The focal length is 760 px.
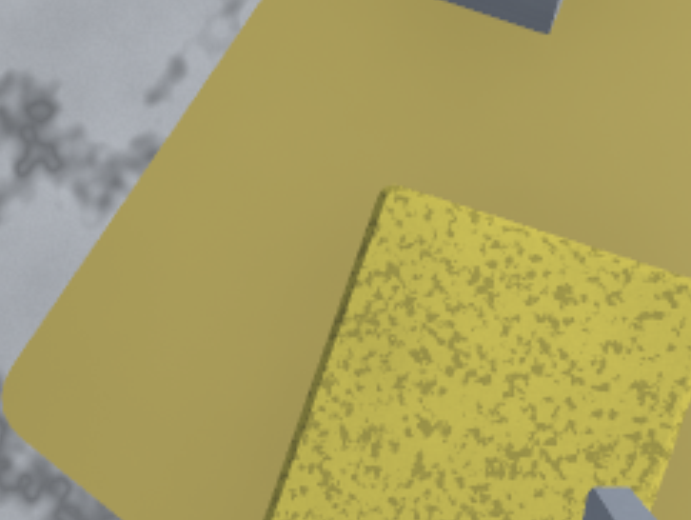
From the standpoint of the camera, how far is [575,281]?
0.472 ft

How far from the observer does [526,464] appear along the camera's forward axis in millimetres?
140

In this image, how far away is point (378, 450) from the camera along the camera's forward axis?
0.145 m

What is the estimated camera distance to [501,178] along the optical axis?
0.174 metres

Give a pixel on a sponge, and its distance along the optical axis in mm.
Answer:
[461,490], 141 mm

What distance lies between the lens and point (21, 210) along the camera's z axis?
0.624 ft

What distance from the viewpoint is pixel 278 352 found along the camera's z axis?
17.6 cm

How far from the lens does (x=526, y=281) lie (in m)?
0.145
